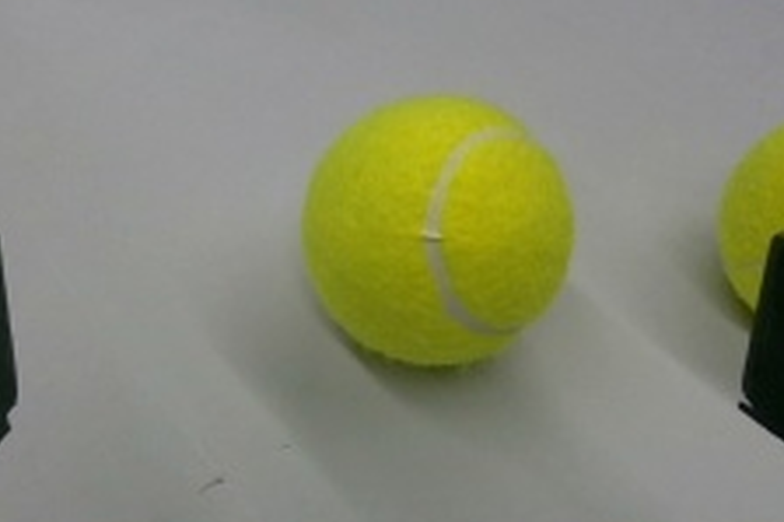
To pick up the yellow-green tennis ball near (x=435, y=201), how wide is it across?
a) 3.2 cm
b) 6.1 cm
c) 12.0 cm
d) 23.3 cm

b

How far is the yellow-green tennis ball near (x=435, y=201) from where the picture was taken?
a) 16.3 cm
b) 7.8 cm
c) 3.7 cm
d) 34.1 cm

a

